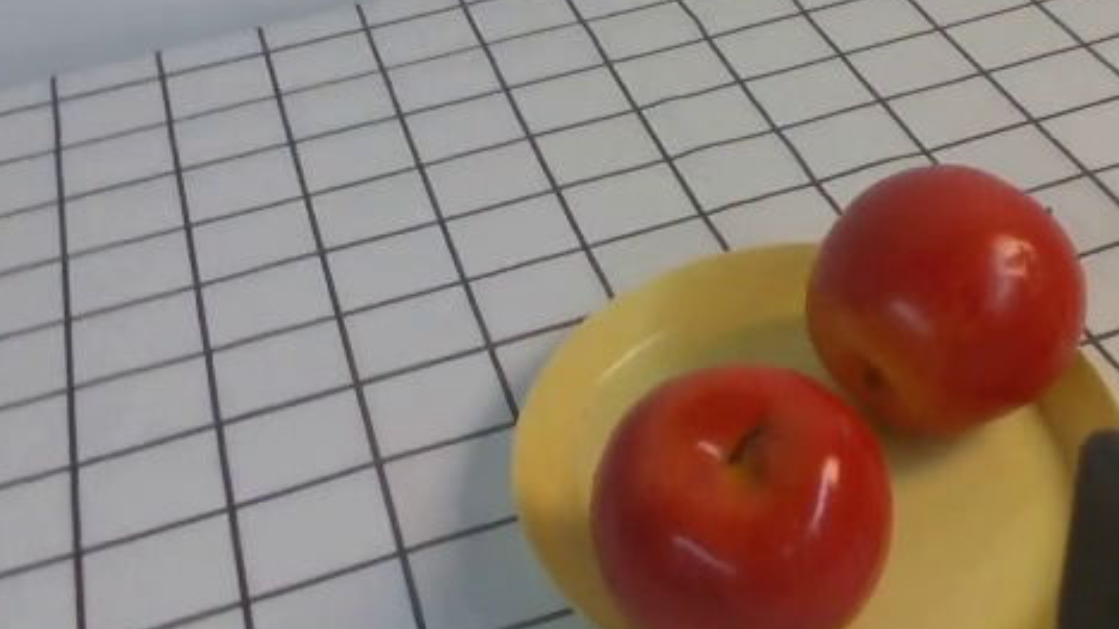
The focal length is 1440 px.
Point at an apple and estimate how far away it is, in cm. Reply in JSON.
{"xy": [744, 508], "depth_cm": 36.1}
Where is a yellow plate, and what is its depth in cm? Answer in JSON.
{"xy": [962, 603], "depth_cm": 40.6}
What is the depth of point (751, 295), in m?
0.504
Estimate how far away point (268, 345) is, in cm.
52.9
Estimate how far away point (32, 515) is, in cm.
48.1
